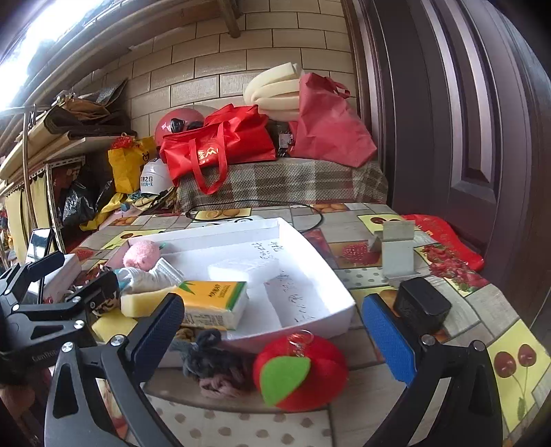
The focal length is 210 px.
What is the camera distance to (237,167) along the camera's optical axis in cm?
66.9

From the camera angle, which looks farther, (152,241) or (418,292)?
(152,241)

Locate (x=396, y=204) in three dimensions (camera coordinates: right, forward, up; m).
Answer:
(0.438, 0.655, 0.102)

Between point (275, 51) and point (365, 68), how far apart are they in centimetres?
45.6

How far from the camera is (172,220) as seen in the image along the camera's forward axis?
555mm

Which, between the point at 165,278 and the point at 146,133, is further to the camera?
the point at 146,133

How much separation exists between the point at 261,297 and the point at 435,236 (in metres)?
0.607

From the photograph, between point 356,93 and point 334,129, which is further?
point 356,93

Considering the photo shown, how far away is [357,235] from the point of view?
0.398 meters

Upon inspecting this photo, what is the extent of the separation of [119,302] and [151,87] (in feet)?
3.897

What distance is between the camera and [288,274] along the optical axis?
29.2 centimetres

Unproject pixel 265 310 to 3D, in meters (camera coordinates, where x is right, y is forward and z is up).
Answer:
(-0.007, 0.201, -0.077)

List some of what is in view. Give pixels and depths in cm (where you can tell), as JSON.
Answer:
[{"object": "black box", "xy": [422, 304], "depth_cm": 16.7}, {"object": "red plush apple", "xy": [303, 371], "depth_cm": 10.7}, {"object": "tray", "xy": [331, 279], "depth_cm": 22.4}, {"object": "grey metal stand", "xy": [396, 251], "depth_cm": 27.2}, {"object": "black cable", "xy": [255, 201]}]

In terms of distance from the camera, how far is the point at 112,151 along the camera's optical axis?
65.8cm

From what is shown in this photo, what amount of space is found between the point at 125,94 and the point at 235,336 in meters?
1.375

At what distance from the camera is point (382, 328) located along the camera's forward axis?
8.3 centimetres

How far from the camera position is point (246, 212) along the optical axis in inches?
22.10

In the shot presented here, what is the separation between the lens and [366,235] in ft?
1.302
